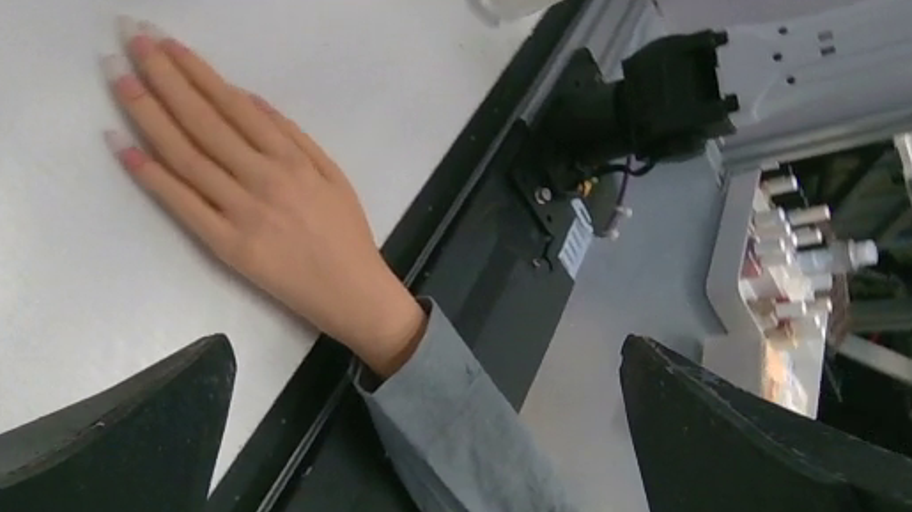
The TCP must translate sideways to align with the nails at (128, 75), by 14.0 centimeters left.
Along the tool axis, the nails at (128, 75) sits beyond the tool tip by 19.2 centimeters.
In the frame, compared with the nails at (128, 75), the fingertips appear lower.
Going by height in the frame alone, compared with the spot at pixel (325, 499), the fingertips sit higher.
